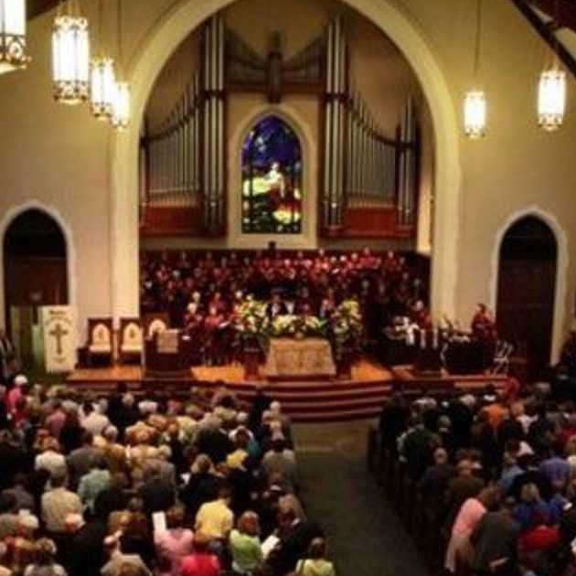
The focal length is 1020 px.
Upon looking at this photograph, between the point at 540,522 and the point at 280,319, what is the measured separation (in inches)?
354

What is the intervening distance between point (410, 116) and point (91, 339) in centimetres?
841

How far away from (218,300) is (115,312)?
6.90 feet

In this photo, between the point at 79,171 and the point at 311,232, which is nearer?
the point at 79,171

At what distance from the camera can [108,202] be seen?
739 inches

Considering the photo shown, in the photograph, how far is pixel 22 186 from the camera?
1864 cm

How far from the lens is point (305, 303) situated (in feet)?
67.4

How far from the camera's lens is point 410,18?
18.9m

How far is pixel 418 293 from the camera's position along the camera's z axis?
20955 mm

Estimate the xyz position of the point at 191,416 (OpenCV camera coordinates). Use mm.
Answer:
(-1177, 1567, 12409)

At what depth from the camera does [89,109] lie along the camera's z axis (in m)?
18.5

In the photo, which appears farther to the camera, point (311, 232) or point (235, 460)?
point (311, 232)

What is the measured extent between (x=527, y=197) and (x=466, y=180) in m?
1.28

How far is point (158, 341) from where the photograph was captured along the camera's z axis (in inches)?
687

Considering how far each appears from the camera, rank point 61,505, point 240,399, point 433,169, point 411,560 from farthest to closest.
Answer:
point 433,169, point 240,399, point 411,560, point 61,505

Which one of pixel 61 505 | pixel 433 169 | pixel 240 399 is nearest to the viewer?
pixel 61 505

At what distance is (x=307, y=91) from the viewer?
21369mm

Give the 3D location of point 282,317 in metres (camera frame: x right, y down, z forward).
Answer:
(-0.10, 0.52, 17.90)

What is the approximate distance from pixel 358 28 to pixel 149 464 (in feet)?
46.6

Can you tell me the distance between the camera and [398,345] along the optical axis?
18607 millimetres

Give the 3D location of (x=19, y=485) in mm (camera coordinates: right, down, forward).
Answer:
(-2486, 1833, 9387)

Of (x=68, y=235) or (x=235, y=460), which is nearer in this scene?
(x=235, y=460)

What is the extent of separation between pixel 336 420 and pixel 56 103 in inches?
298
